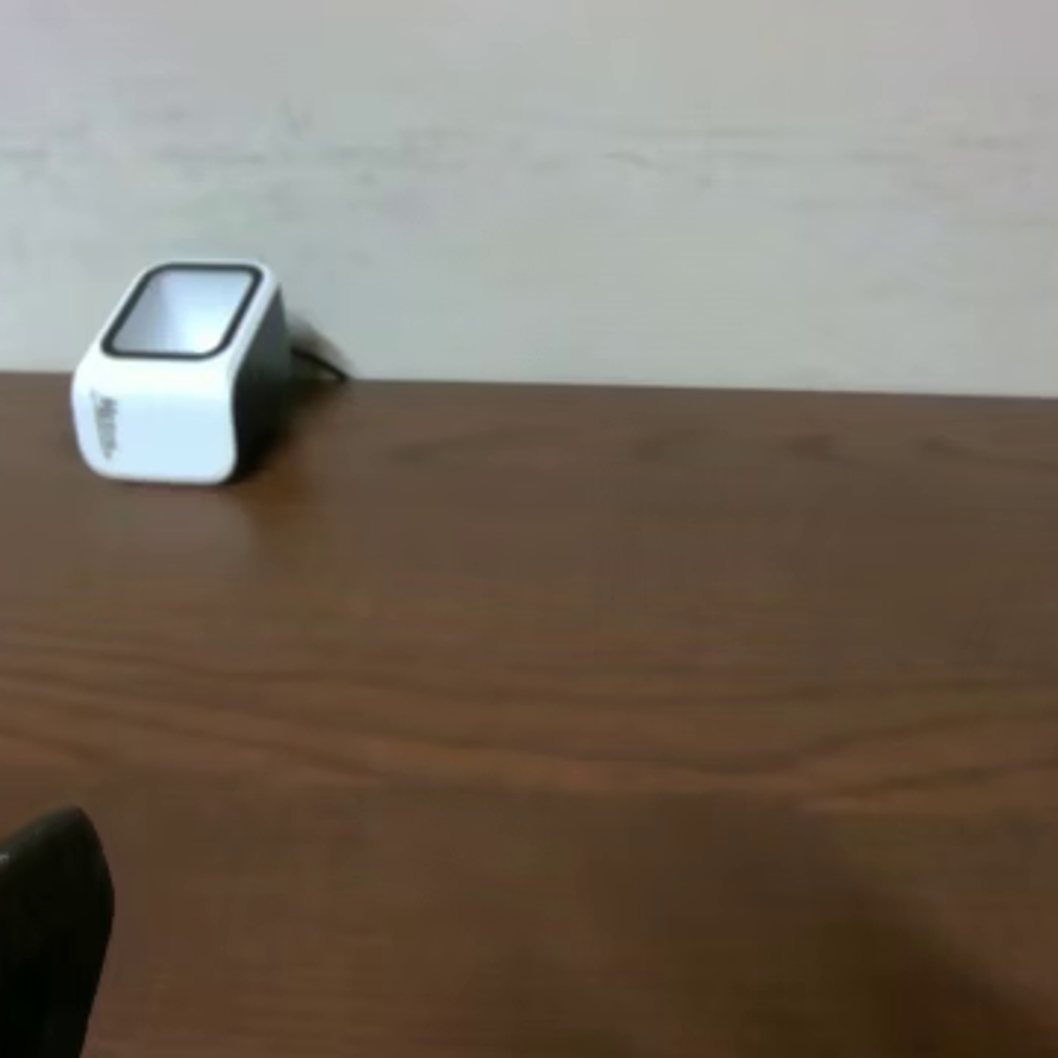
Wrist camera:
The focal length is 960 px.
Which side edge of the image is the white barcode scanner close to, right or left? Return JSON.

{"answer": "left"}

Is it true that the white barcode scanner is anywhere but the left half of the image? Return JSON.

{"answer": "no"}

